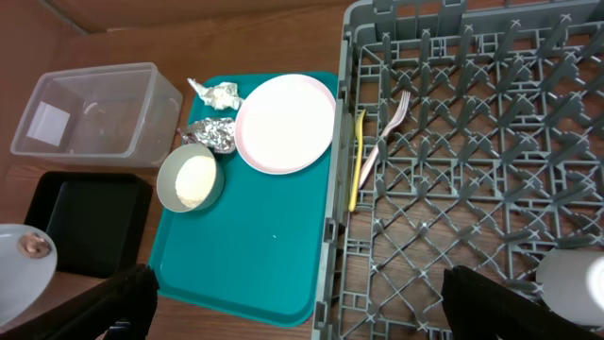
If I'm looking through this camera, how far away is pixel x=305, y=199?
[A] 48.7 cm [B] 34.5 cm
A
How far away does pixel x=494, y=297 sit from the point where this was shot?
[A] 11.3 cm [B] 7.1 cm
B
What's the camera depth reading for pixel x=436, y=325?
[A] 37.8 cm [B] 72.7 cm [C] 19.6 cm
A
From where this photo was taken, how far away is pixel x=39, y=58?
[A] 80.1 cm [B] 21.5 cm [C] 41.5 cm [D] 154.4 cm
A
